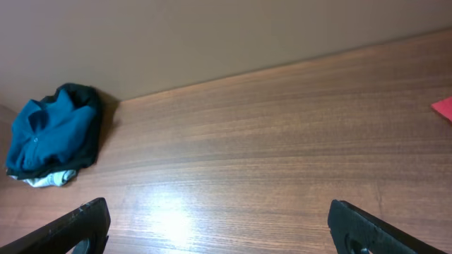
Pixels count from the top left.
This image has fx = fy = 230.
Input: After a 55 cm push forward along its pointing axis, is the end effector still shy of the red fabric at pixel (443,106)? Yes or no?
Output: no
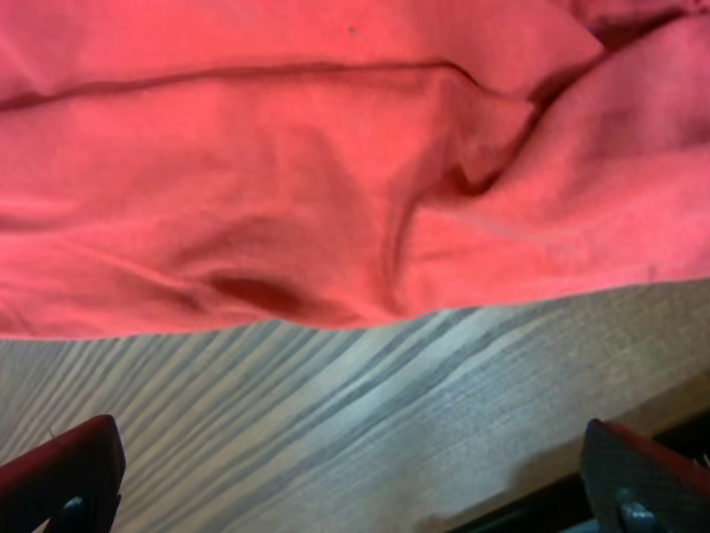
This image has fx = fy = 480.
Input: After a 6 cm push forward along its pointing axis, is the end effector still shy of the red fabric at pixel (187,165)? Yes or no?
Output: yes
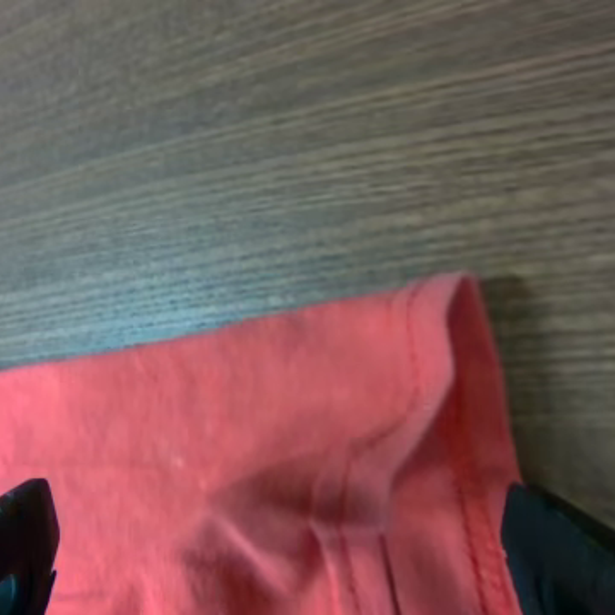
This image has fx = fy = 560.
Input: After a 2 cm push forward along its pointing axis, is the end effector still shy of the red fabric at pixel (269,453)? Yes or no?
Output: yes
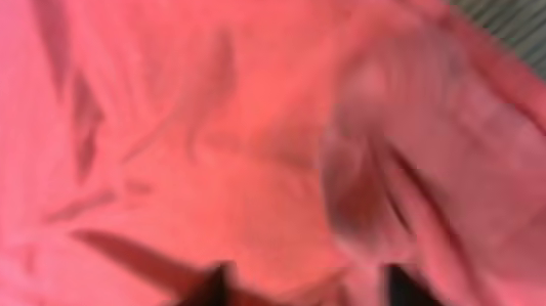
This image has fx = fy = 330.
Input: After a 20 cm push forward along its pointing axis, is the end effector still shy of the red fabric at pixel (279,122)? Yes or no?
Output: no
